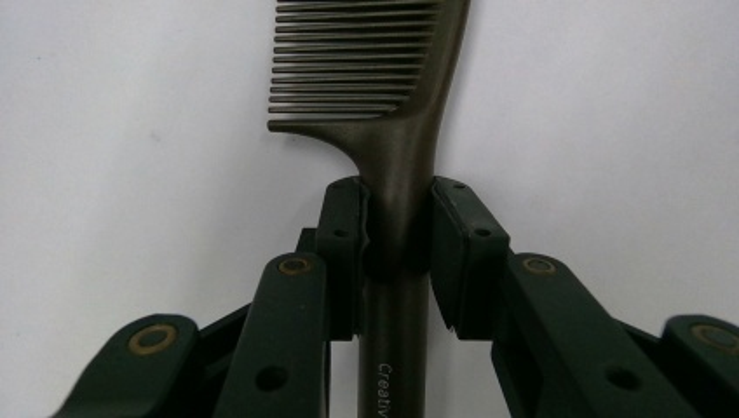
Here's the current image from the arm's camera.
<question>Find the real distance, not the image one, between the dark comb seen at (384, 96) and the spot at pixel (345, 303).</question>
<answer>Around 4.7 centimeters.</answer>
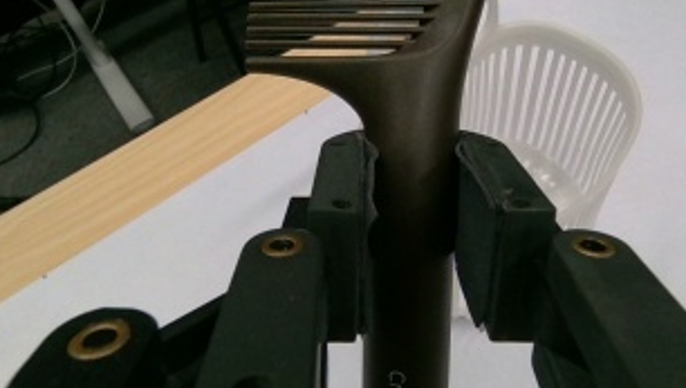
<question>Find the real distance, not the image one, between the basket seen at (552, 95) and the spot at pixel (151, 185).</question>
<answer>Around 28.7 centimeters.</answer>
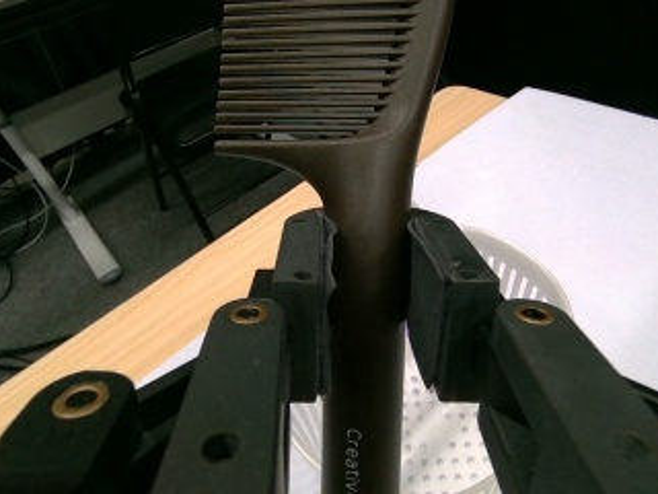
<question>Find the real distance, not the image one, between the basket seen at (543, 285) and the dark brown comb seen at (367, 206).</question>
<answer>Around 14.3 centimeters.</answer>
